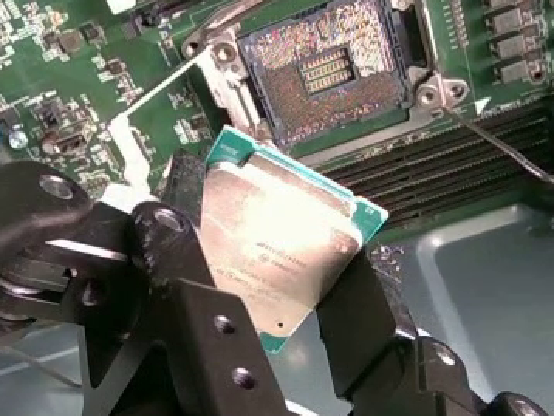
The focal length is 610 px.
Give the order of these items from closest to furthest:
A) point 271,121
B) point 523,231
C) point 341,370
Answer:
1. point 341,370
2. point 271,121
3. point 523,231

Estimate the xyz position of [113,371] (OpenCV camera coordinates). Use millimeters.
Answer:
(-28, 28, 102)

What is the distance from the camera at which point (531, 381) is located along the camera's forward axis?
8.55 inches

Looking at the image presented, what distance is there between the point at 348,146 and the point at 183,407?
207 mm

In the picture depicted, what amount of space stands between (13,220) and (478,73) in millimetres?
216

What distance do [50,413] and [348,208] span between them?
0.211m

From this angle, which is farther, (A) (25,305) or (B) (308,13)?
(B) (308,13)

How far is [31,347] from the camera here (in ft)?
1.080

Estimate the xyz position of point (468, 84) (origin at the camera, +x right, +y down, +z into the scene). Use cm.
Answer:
(7.8, -5.0, 26.3)

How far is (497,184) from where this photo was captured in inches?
11.31

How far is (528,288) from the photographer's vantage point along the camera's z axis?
25.4 centimetres

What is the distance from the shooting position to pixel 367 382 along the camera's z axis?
0.417ft

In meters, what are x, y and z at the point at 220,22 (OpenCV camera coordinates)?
(-0.022, -0.071, 0.243)

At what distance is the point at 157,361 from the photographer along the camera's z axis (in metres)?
0.090

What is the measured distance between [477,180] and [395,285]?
6.32 inches

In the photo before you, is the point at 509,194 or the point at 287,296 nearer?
the point at 287,296

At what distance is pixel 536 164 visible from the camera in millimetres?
281

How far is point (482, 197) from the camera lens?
290 millimetres

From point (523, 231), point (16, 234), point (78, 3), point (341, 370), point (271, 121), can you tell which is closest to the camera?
point (16, 234)

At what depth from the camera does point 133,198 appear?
12.9 cm

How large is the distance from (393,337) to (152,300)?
0.052m

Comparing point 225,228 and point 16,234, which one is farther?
point 225,228

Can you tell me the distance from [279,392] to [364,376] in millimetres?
52
